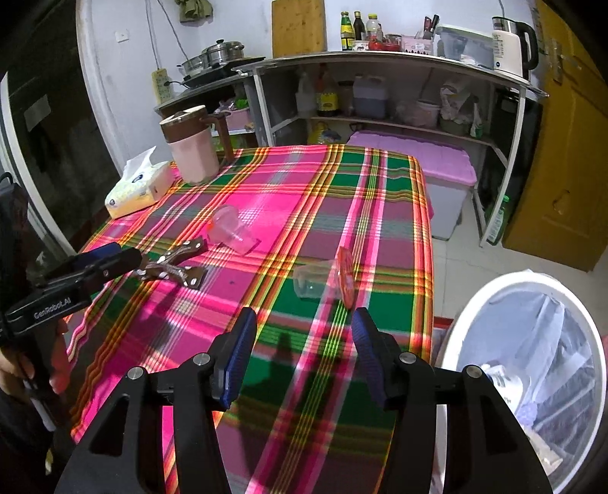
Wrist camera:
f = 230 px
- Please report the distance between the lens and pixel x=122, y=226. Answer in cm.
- Depth: 34.0cm.
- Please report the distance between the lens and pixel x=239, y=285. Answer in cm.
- It's 21.0cm away.
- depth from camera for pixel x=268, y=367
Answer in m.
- It's roughly 0.154m from the lens.
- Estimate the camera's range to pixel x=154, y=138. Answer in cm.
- The camera is 106.0cm from pixel x=154, y=138.
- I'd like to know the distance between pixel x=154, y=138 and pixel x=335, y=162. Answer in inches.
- That's roughly 51.1in.
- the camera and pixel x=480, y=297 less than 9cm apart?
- no
